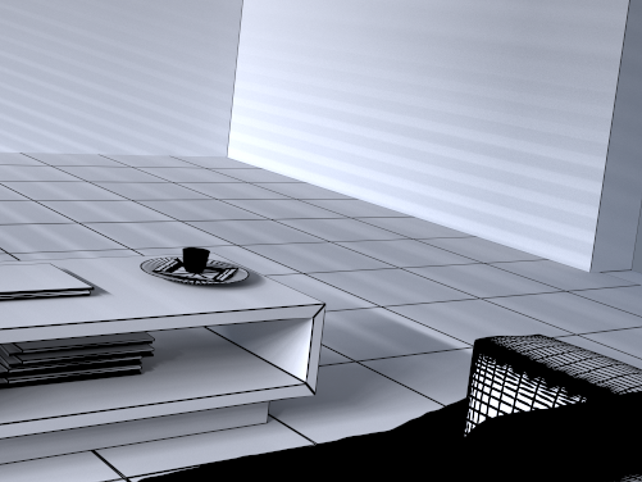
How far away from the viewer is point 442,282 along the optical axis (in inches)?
219

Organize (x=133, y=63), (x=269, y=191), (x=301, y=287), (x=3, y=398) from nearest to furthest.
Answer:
1. (x=3, y=398)
2. (x=301, y=287)
3. (x=269, y=191)
4. (x=133, y=63)

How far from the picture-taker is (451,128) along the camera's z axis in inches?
279

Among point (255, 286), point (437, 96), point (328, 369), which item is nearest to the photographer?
point (255, 286)

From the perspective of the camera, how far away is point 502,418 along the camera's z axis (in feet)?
5.59

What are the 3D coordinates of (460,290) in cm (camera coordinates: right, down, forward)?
(68, 24, 545)

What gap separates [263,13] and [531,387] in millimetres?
6798

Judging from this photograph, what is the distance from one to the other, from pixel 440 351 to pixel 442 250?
2.05 metres

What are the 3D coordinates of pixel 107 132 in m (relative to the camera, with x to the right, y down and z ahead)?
(-1.61, -0.82, 8.62)

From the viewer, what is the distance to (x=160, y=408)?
3.09m

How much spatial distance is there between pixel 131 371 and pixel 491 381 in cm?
121

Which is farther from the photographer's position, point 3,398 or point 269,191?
point 269,191

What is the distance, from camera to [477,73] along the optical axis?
689 centimetres

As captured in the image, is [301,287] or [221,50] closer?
[301,287]

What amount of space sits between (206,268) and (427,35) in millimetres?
4108

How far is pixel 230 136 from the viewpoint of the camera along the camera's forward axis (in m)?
9.24

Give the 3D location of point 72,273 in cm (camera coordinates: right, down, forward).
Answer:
(-73, 9, 337)

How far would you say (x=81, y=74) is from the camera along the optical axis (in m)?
8.38

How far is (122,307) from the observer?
10.1 feet

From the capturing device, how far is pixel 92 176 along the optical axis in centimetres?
759

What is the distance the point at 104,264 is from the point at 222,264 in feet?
1.18

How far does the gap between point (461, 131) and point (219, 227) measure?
1711mm

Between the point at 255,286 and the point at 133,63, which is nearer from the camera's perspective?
the point at 255,286
